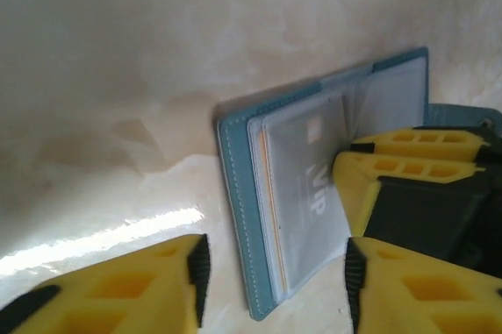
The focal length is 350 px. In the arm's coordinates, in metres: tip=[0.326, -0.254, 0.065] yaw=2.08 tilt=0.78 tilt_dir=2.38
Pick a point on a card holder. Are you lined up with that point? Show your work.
Card holder: pixel (235, 193)
Going straight down, the gripper lands at: (185, 193)
Error right in the picture ≈ 0.020 m
Error up in the picture ≈ -0.005 m
Picture right, in the arm's axes = (cos(yaw), sin(yaw)) = (cos(2.08), sin(2.08)) = (-0.487, 0.873)
Picture up, in the arm's axes = (-sin(yaw), cos(yaw)) = (-0.873, -0.487)
Move = error right * picture right + error up * picture up = 0.020 * (-0.487, 0.873) + (-0.005) * (-0.873, -0.487) = (-0.005, 0.020) m
New position = tip + move = (0.326, -0.254) + (-0.005, 0.020) = (0.321, -0.234) m
Length of the move = sqrt((-0.005)^2 + 0.020^2) = 0.021 m
Lined up (within 0.02 m)? 0.021 >= 0.02, so no
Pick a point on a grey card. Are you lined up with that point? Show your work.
Grey card: pixel (310, 172)
Going straight down, the gripper lands at: (185, 193)
Error right in the picture ≈ 0.061 m
Error up in the picture ≈ -0.005 m, ignoring height (the point only appears above the landing spot because of the viewpoint)
Picture right, in the arm's axes = (cos(yaw), sin(yaw)) = (cos(2.08), sin(2.08)) = (-0.487, 0.873)
Picture up, in the arm's axes = (-sin(yaw), cos(yaw)) = (-0.873, -0.487)
Move = error right * picture right + error up * picture up = 0.061 * (-0.487, 0.873) + (-0.005) * (-0.873, -0.487) = (-0.025, 0.056) m
New position = tip + move = (0.326, -0.254) + (-0.025, 0.056) = (0.301, -0.198) m
Length of the move = sqrt((-0.025)^2 + 0.056^2) = 0.061 m
Lined up (within 0.02 m)? 0.061 >= 0.02, so no
